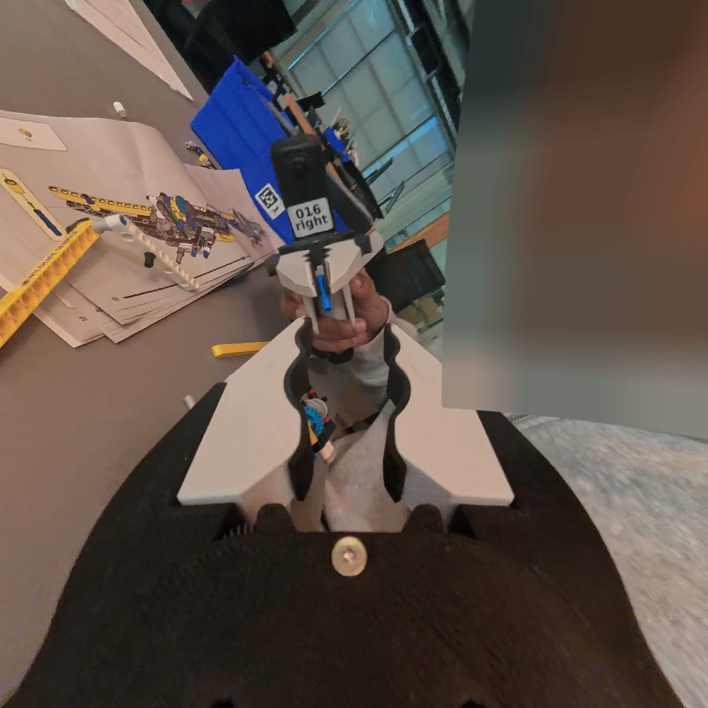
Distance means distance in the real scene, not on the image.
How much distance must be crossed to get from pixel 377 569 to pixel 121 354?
17.9cm

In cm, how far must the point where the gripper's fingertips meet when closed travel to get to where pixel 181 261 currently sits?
16.9

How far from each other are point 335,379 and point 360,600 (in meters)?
0.350

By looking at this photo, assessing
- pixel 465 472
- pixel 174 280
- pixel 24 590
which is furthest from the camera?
pixel 174 280

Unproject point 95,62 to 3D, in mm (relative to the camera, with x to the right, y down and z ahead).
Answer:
(-247, -280, 285)

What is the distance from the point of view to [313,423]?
0.191 metres

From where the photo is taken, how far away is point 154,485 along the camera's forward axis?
65 millimetres

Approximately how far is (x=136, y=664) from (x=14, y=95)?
314 millimetres

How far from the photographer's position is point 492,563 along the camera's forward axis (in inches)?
1.94

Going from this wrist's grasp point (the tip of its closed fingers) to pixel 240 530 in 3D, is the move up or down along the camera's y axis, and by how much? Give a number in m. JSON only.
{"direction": "down", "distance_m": 0.052}

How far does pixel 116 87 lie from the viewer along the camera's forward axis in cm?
29.5

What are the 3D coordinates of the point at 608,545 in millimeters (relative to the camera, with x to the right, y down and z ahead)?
(145, 110, 170)

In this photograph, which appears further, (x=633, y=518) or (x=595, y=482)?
(x=595, y=482)

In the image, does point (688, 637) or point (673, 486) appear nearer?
point (688, 637)

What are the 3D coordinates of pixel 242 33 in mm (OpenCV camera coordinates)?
(-683, -1967, 1825)

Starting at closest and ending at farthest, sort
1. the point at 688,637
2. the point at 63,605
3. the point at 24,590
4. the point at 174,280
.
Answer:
the point at 63,605 → the point at 24,590 → the point at 688,637 → the point at 174,280

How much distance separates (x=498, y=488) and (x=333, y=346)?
22.7 cm

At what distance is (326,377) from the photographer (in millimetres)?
378

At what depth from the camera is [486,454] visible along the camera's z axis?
7.2cm

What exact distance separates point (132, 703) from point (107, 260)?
8.54 inches

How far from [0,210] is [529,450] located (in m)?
0.248

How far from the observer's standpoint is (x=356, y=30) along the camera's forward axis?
4.898m

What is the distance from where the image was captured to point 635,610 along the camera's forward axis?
0.485 feet

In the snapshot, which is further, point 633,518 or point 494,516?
point 633,518

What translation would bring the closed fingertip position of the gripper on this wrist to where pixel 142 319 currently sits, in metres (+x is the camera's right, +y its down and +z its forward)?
(-0.131, -0.007, 0.032)

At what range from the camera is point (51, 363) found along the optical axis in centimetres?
13.4

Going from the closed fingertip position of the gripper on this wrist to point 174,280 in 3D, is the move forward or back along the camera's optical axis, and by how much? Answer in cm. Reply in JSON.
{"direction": "forward", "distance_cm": 7.2}
